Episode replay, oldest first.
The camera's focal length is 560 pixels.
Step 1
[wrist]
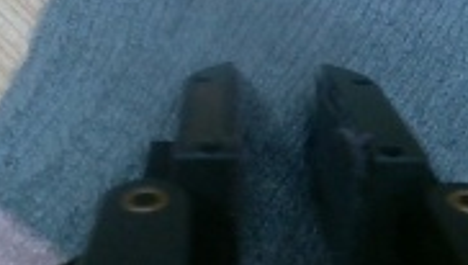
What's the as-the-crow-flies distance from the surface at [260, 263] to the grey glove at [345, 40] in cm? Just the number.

4.5

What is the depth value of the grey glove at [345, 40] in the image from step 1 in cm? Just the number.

10.4

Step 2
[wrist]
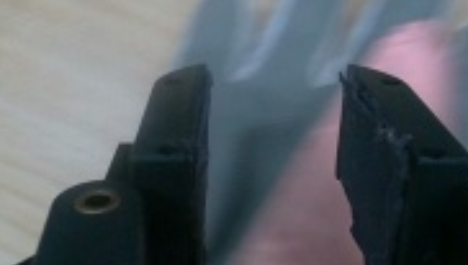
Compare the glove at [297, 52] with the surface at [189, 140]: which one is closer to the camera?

surface at [189, 140]

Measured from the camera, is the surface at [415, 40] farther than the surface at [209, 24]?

no

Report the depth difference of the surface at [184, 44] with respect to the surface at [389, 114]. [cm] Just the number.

11.7

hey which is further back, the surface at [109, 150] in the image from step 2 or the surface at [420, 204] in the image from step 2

surface at [109, 150] in the image from step 2

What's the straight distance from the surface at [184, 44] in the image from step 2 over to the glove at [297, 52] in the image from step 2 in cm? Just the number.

4.3

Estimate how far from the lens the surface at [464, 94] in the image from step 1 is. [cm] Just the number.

10.2

